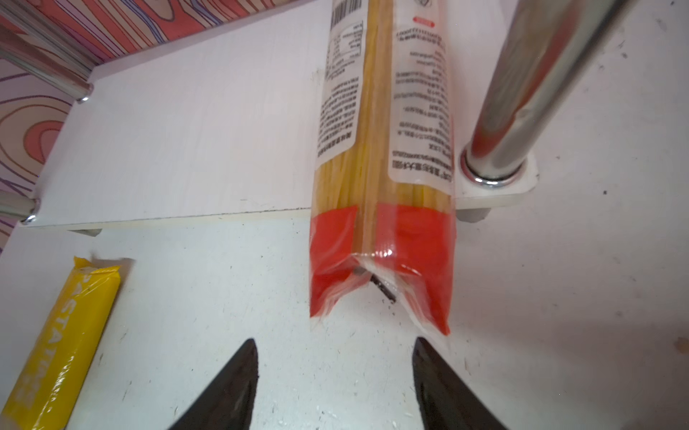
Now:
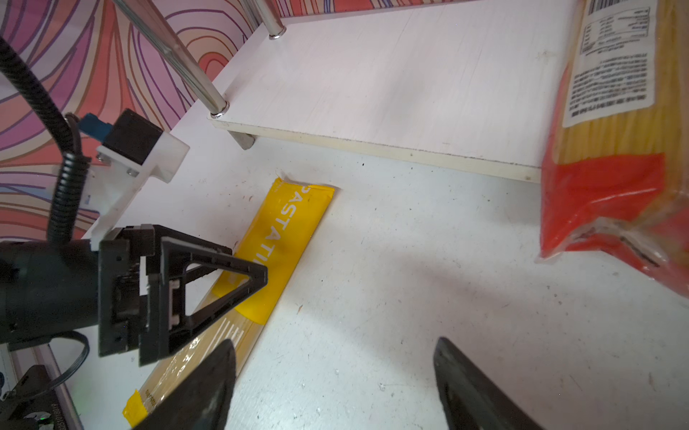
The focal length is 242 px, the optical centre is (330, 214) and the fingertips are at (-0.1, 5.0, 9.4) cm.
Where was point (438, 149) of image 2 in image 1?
[237, 209]
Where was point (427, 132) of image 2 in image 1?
[228, 190]
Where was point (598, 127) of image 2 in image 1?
[328, 172]
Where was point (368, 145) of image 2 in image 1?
[178, 219]
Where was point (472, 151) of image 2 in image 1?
[265, 202]
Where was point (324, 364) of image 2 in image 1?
out of view
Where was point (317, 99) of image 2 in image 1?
[128, 173]
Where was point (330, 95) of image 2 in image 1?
[139, 165]
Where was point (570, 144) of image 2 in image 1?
[316, 193]
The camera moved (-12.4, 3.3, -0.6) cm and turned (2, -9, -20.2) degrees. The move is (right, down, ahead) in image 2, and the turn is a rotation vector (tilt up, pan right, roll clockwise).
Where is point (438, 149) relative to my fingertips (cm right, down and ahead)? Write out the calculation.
In image 1: (237, 209)
Lens distortion: small
With the camera's turn undone = (237, 209) rotated by (-2, 9, 20.2) degrees = (283, 193)
Shift in x = 283 - 438 = -155 px
Pixels from centre = 283 - 330 = -47 px
Depth = (focal length * move right - pixels from centre * move ahead) / shift = (242 * (-12.4) - (-47) * (-0.6)) / (-155) = (-3000.8 - 28.2) / (-155) = -3029 / (-155) = 19.5 cm
Right of the camera ≈ 8.7 cm
Down from the camera ≈ -4.9 cm
From the fingertips = (right, down, depth) - fingertips = (8.7, -4.9, 19.5) - (-0.1, 5.0, 9.4) = (8.8, -9.9, 10.1) cm
Between the fingers? no
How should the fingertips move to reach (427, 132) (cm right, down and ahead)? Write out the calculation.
In image 1: (228, 190)
Lens distortion: small
With the camera's turn undone = (228, 190) rotated by (-2, 9, 20.2) degrees = (282, 174)
Shift in x = 282 - 427 = -145 px
Pixels from centre = 282 - 330 = -48 px
Depth = (focal length * move right - pixels from centre * move ahead) / shift = (242 * (-12.4) - (-48) * (-0.6)) / (-145) = (-3000.8 - 28.8) / (-145) = -3029.6 / (-145) = 20.9 cm
Right of the camera ≈ 8.4 cm
Down from the camera ≈ -6.7 cm
From the fingertips = (right, down, depth) - fingertips = (8.4, -6.7, 20.9) - (-0.1, 5.0, 9.4) = (8.5, -11.7, 11.5) cm
Between the fingers? no
